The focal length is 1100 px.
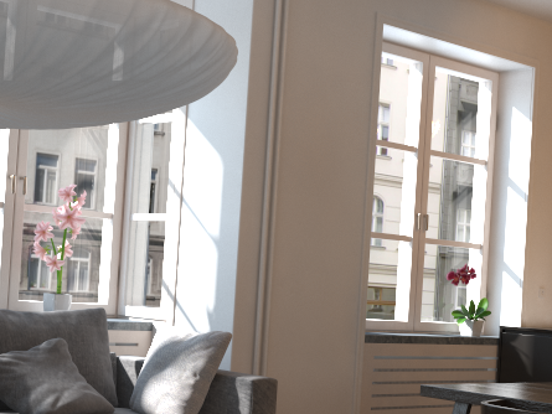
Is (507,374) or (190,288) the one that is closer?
(190,288)

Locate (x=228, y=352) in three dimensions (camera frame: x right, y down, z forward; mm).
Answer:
(-228, 706, 5300)

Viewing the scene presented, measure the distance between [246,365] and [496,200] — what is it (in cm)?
250

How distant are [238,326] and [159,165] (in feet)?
157

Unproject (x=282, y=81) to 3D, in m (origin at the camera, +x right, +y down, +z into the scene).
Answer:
(0.03, -0.62, 5.49)

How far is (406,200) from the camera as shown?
95.7 ft

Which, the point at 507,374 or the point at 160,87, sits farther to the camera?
the point at 507,374

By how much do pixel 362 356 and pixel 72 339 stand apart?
1701 mm

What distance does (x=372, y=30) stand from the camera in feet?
19.7

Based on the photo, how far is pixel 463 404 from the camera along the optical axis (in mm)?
4506

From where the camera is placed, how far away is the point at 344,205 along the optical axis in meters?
5.85

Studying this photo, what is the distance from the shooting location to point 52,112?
8.86 feet

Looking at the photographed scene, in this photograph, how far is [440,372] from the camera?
640 cm

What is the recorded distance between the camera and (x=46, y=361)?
15.3ft

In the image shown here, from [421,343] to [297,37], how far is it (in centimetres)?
189

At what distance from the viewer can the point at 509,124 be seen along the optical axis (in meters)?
7.14

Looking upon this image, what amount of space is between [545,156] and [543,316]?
39.7 inches

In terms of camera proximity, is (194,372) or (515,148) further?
(515,148)

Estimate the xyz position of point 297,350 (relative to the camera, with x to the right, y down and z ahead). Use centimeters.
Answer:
(11, 73, 560)

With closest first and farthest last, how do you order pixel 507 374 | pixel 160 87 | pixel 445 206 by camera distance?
pixel 160 87
pixel 507 374
pixel 445 206

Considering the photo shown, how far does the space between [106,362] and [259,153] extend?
4.17 feet

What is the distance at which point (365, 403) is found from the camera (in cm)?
594

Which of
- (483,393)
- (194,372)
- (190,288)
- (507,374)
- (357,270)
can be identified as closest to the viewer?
(483,393)
